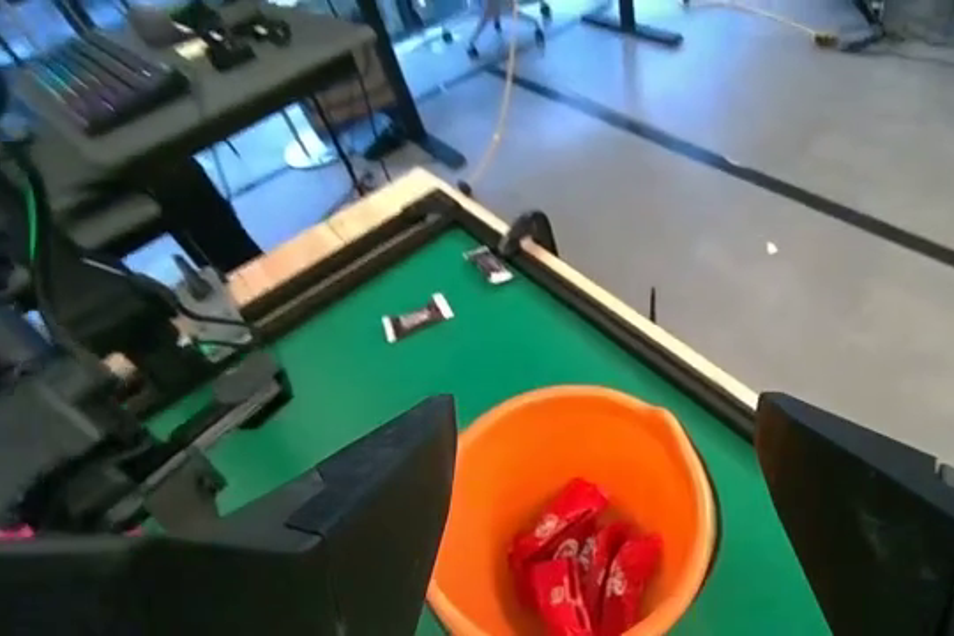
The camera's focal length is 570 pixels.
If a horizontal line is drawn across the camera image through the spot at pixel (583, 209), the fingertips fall below it.
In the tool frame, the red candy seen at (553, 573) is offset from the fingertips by 1.7 cm to the left, 23.7 cm down and 20.1 cm forward.
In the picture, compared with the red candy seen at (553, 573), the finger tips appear higher.
